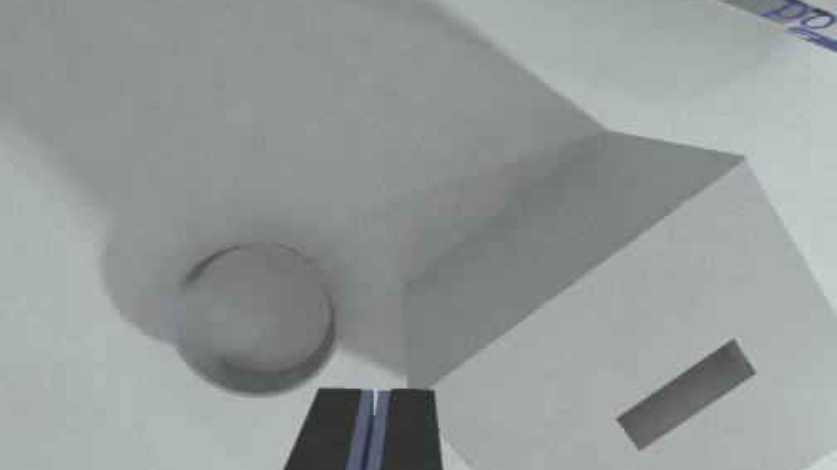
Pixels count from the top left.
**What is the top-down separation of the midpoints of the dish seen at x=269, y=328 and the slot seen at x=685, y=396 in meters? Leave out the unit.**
0.12

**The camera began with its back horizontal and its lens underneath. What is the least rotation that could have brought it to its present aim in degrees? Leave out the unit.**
15

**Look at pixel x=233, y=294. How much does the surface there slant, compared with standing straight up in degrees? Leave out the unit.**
90

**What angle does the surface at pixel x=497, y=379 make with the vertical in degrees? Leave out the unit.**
90

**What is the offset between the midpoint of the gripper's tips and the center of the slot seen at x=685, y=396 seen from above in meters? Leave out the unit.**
0.08

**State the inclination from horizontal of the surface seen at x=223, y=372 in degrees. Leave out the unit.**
73

